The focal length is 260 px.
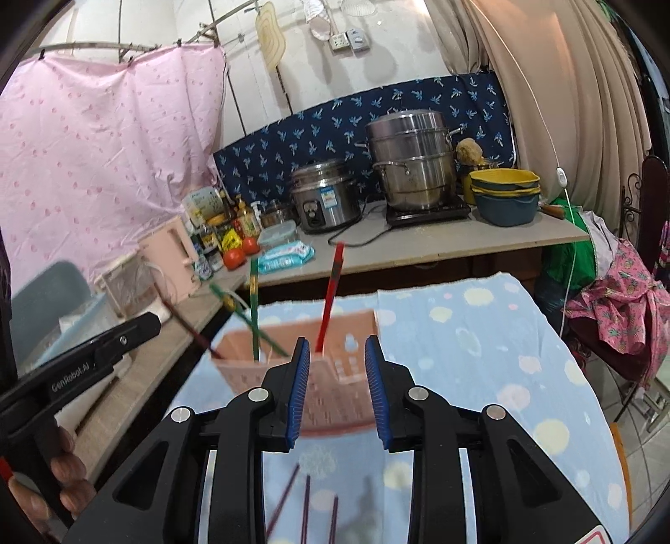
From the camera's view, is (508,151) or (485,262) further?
(508,151)

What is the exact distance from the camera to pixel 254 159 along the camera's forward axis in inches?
45.65

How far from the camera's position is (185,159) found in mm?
973

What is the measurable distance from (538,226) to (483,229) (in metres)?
0.189

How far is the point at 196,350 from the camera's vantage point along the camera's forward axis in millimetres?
555

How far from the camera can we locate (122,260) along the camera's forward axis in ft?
1.757

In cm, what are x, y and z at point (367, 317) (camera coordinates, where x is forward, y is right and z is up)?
(28.2, 3.4, -3.9)

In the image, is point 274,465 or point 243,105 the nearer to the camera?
point 274,465

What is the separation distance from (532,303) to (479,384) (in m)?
0.228

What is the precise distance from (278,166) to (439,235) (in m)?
0.860

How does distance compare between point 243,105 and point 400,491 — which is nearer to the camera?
point 400,491

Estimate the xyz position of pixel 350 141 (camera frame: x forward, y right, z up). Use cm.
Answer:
(103.3, 6.2, 62.0)

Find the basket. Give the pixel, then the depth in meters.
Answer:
(251, 364), 0.242 meters

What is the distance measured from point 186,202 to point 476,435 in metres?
1.325

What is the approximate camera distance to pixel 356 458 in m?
0.260

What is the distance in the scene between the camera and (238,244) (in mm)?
1057

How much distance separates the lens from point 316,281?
0.746 m

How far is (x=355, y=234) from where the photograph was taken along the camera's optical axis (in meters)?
0.879

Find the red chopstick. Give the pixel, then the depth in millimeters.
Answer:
(329, 301), 275 millimeters

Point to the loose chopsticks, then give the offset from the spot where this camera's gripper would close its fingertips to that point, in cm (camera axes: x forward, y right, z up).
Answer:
[306,502], offset (8.7, -3.6, -21.9)
